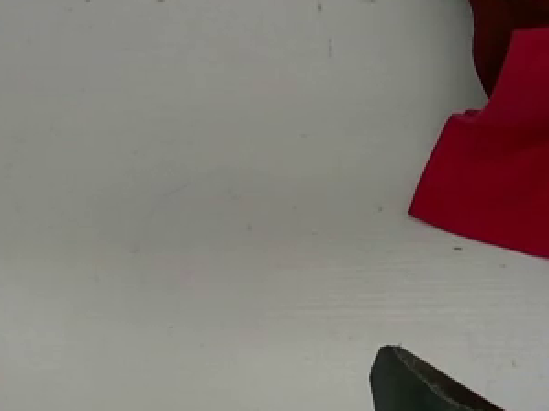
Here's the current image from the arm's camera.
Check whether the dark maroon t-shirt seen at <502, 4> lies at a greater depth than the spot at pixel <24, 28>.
no
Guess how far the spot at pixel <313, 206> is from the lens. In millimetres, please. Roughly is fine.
about 460 mm
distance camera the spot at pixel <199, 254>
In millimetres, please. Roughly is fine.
about 464 mm
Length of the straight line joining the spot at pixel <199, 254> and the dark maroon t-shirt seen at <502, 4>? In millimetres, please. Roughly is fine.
about 224 mm
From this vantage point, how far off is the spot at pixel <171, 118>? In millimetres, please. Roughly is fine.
about 493 mm
